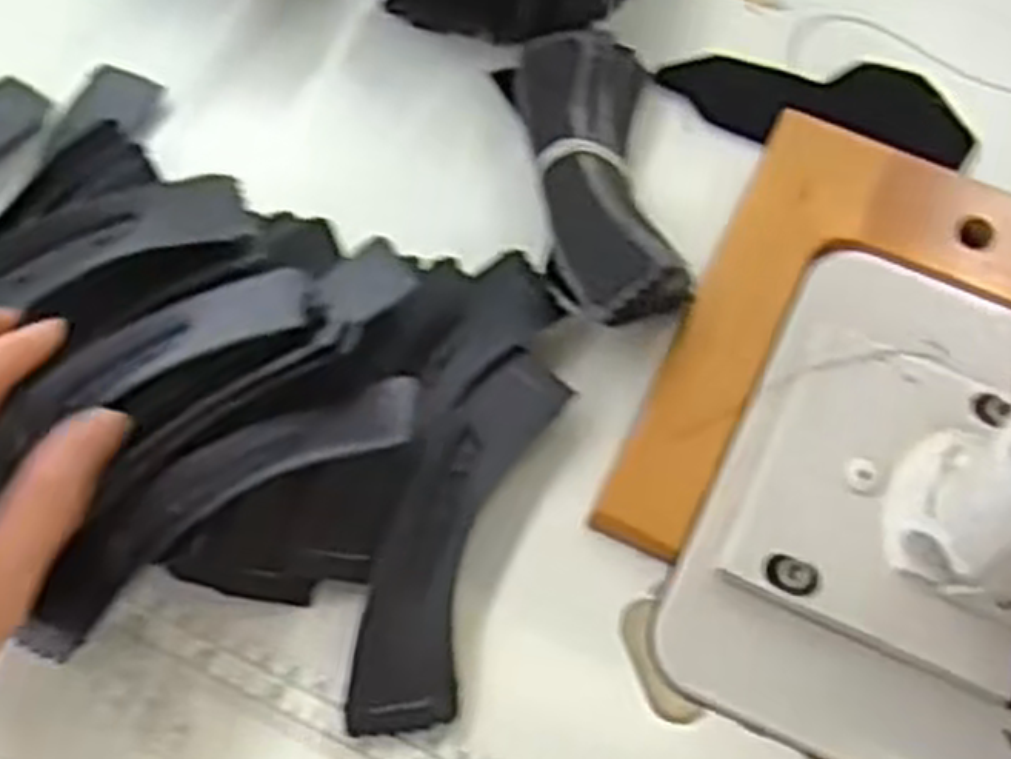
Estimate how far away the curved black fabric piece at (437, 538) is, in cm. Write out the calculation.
Edges: (521, 352), (382, 736)
Actual span ≈ 13.6 cm
Span in pixels = sqrt((521 - 382)^2 + (736 - 352)^2) = 408 px
Focal length ≈ 1230 px
Depth = focal length * actual span / span in pixels = 1230 * 13.6 / 408 = 41.0 cm
